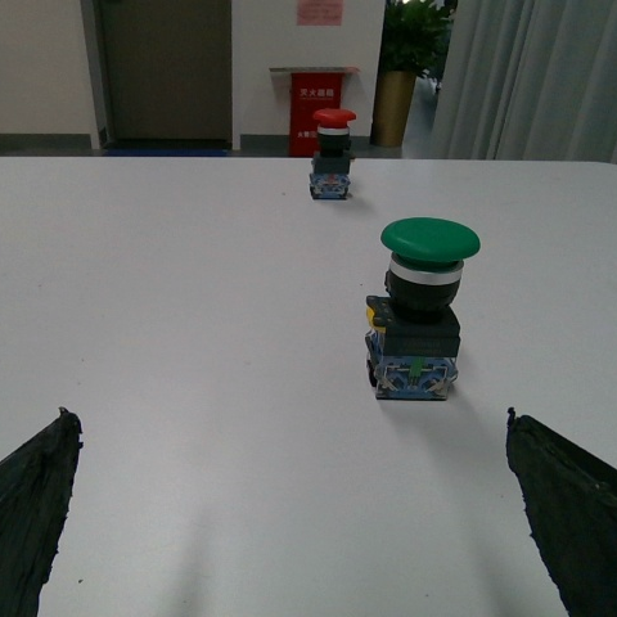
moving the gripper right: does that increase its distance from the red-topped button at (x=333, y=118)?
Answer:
No.
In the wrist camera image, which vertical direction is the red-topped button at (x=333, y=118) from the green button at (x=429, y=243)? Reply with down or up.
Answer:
Up.
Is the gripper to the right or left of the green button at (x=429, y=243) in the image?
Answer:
Left.
